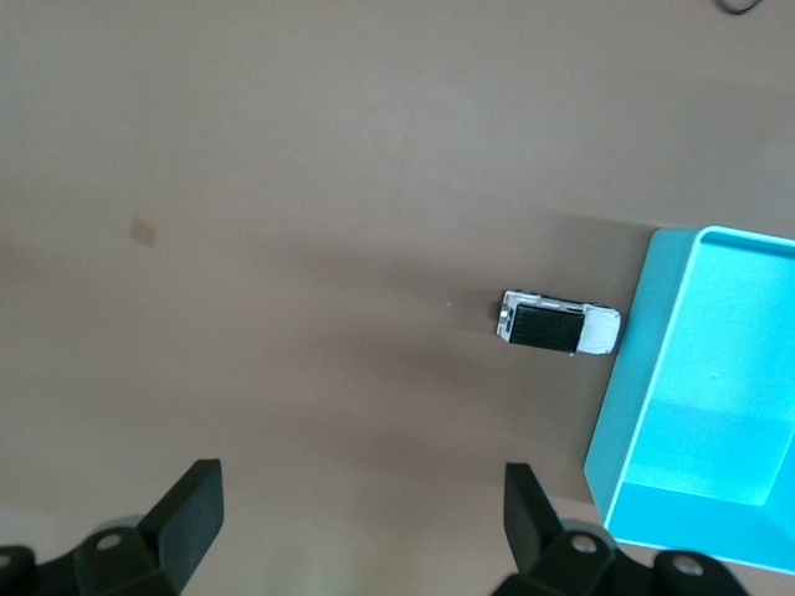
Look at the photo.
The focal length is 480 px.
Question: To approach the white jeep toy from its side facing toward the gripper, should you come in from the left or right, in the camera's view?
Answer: Left

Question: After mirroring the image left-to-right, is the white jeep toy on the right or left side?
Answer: Left

